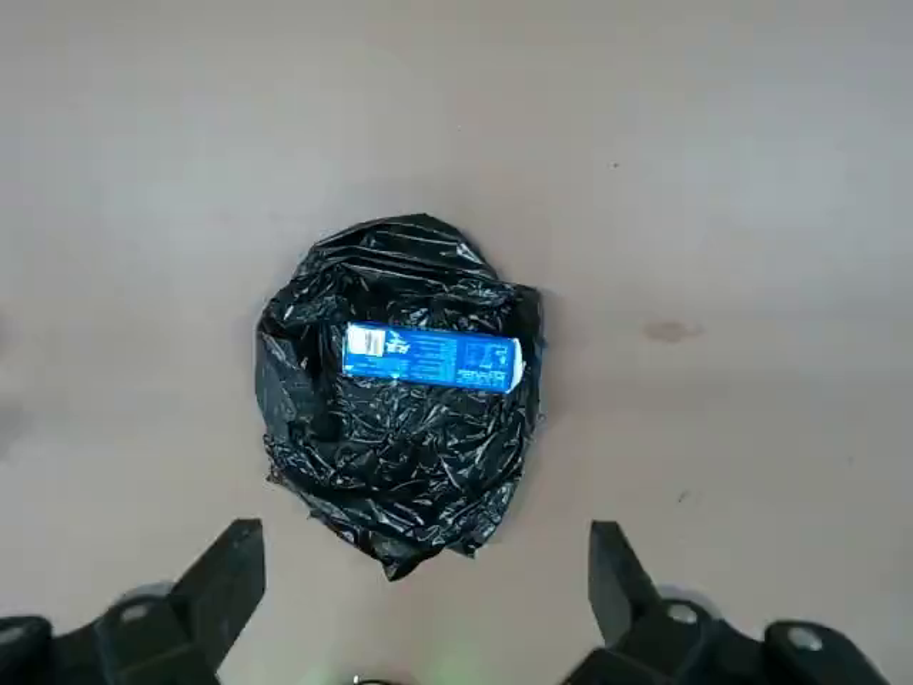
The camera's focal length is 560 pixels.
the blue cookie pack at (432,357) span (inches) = 7.4
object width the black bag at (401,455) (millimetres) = 332
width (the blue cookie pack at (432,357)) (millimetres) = 58
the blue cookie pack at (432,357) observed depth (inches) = 22.6
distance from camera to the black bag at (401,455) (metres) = 0.652
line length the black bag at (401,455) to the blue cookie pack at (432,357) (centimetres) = 14.7
